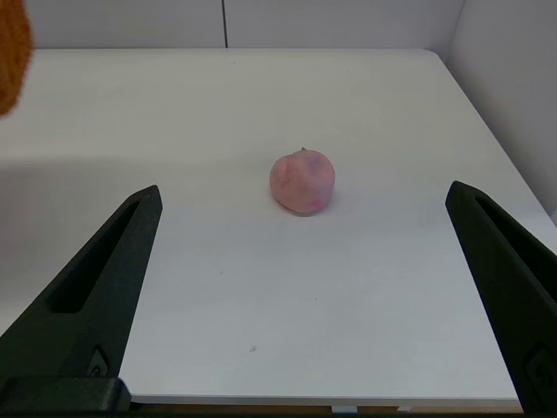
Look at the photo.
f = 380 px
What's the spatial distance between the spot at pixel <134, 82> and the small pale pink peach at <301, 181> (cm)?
Approximately 40.4 cm.
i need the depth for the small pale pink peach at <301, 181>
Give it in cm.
Approximately 36.5 cm.
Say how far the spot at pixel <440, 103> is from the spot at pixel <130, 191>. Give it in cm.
Approximately 44.5 cm.
